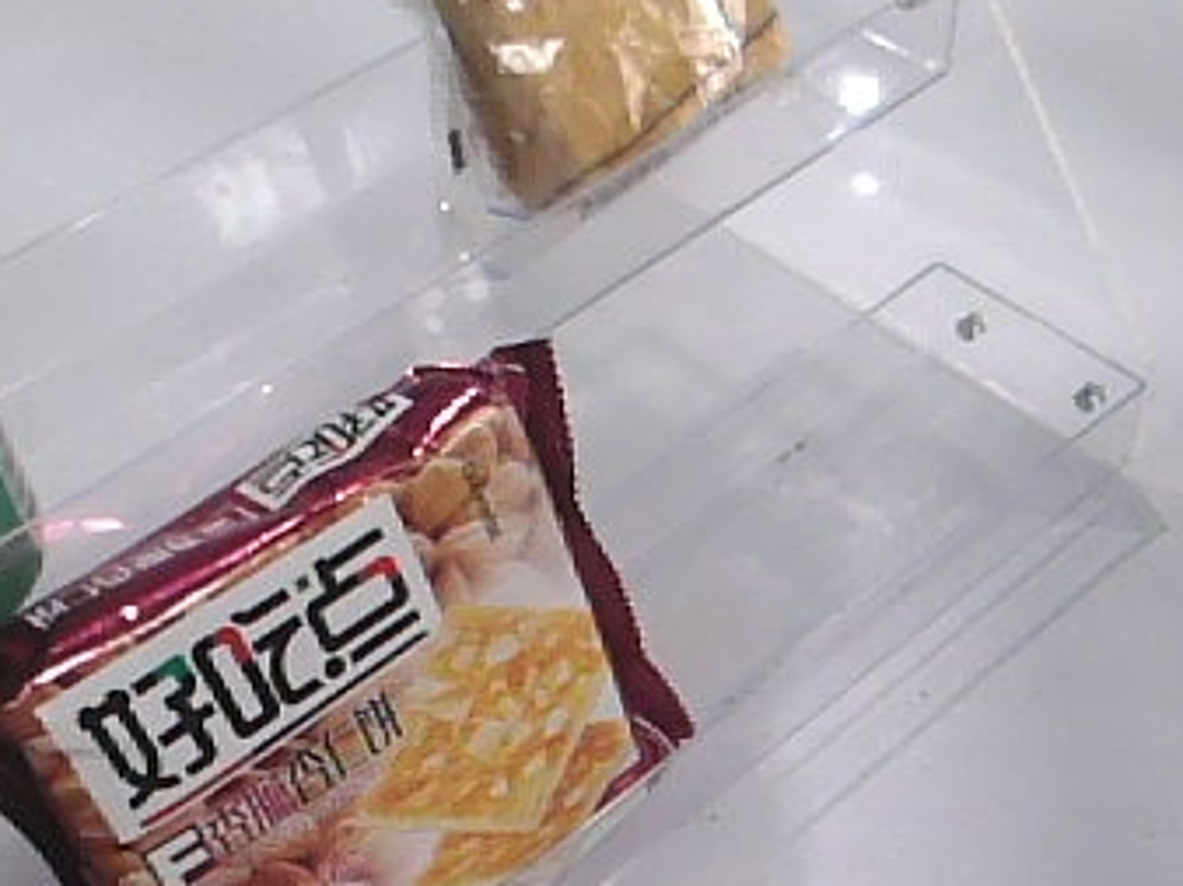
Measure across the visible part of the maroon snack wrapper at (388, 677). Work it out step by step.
Real span ≈ 13.6 cm
Edges: (60, 882), (598, 547)
Apparent span = √((598 - 60)² + (882 - 547)²) = 634 px
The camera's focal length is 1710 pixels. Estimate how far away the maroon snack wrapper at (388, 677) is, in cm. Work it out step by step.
Distance from the camera = focal length × real span / apparent span = 1710 × 13.6 / 634 = 36.7 cm
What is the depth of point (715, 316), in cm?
56.1
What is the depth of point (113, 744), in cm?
32.5
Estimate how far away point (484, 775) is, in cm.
38.7
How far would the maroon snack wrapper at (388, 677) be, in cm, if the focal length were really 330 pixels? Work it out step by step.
Distance from the camera = focal length × real span / apparent span = 330 × 13.6 / 634 = 7.1 cm
